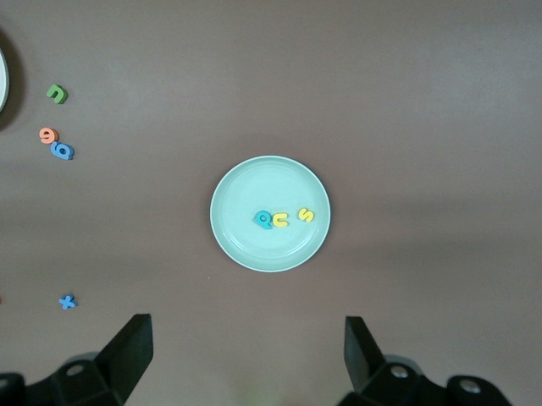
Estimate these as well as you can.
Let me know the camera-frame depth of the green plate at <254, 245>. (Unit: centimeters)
57.3 centimeters

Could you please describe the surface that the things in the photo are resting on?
A plain greyish-brown surface

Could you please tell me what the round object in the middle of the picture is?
A teal plate

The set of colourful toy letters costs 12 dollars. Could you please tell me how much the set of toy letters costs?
The set of toy letters costs 12 dollars.

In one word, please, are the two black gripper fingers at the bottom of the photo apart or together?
Apart

